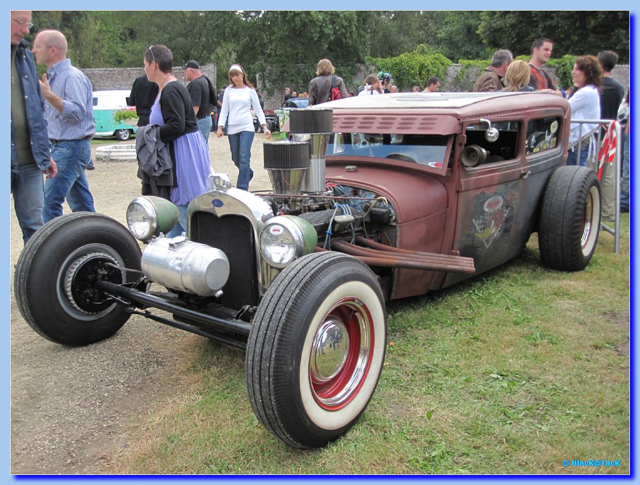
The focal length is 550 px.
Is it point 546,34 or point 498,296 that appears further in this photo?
point 546,34

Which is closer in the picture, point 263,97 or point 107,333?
point 107,333

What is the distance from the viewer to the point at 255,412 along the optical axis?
7.35 feet

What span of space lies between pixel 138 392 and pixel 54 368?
0.62m

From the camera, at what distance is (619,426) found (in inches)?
99.3

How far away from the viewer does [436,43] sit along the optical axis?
43719 mm

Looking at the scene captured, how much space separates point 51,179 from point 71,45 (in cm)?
2702

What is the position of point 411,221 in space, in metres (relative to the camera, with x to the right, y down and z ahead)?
(0.58, -0.13, 3.48)

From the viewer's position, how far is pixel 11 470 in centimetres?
237

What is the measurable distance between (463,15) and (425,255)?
38636mm

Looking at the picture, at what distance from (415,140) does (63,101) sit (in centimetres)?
284

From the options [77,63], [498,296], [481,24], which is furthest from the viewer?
[77,63]

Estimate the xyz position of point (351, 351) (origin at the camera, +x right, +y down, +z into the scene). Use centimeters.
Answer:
(15, 53, 267)

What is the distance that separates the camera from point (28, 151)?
3824mm

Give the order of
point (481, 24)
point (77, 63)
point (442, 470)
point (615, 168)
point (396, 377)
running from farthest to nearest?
point (77, 63), point (481, 24), point (615, 168), point (396, 377), point (442, 470)

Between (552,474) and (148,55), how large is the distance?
3879 mm

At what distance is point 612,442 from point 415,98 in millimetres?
2834

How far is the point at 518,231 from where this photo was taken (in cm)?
435

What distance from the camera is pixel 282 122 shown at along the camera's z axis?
39.1 feet

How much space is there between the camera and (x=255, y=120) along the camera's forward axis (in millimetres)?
20156

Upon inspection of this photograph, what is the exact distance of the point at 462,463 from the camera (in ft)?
7.72

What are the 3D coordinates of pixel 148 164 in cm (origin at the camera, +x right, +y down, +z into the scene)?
(-131, -60, 418)

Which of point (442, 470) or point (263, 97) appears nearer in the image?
point (442, 470)
